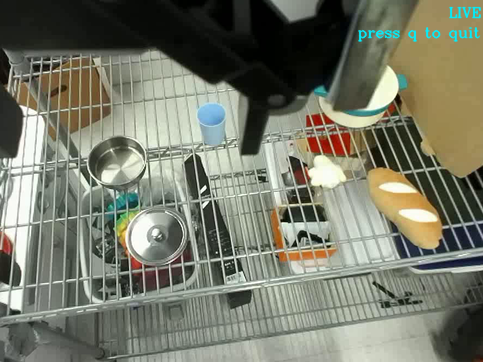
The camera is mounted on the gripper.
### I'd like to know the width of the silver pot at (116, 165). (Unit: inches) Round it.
~4 inches

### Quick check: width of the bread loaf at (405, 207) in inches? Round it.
~2 inches

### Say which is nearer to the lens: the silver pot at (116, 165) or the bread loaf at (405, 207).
The bread loaf

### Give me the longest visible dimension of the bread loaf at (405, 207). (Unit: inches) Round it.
~6 inches

